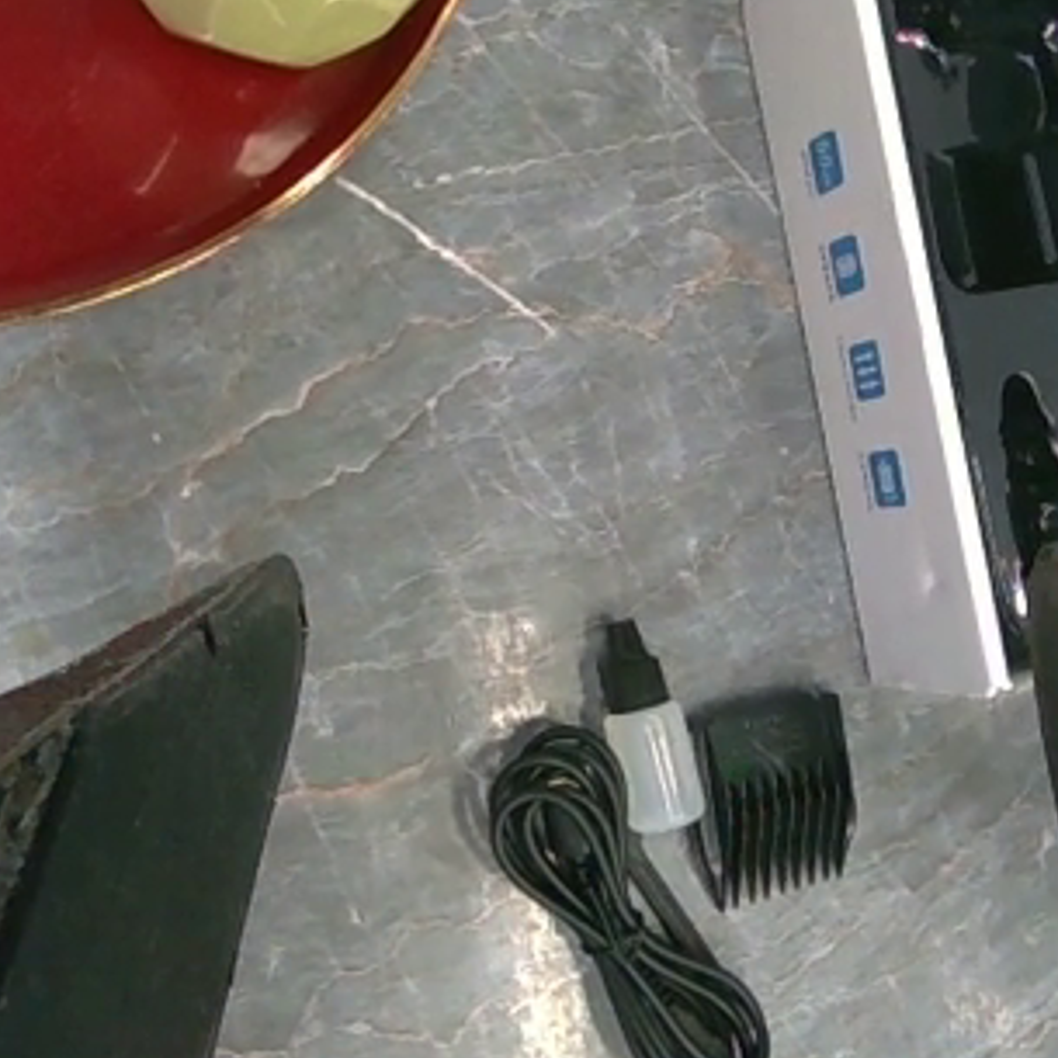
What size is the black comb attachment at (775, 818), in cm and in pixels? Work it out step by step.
Physical size ~ 5.4 cm
Edges: (755, 694), (786, 885)
Size in pixels = sqrt((786 - 755)**2 + (885 - 694)**2) = 193 px
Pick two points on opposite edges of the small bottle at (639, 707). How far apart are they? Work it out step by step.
Physical size ~ 5.4 cm
Edges: (616, 624), (673, 827)
Size in pixels = sqrt((673 - 616)**2 + (827 - 624)**2) = 211 px
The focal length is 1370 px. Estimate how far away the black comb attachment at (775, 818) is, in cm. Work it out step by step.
Distance = focal length * physical size / size in pixels = 1370 * 5.4 / 193 = 38.3 cm
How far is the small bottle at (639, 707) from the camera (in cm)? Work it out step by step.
Distance = focal length * physical size / size in pixels = 1370 * 5.4 / 211 = 35.1 cm
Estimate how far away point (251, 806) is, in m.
0.130
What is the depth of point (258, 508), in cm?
33.1
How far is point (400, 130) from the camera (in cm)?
35.6
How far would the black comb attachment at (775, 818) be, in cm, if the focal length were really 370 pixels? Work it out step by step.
Distance = focal length * physical size / size in pixels = 370 * 5.4 / 193 = 10.4 cm
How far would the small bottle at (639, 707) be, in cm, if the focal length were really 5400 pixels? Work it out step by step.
Distance = focal length * physical size / size in pixels = 5400 * 5.4 / 211 = 138.2 cm
